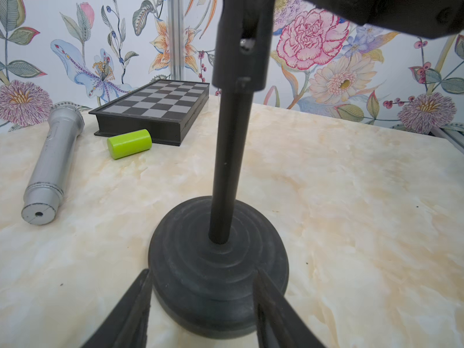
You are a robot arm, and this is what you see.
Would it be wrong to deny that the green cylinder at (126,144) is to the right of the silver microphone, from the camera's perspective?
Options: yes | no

yes

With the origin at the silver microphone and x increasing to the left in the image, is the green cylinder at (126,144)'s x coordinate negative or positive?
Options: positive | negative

negative

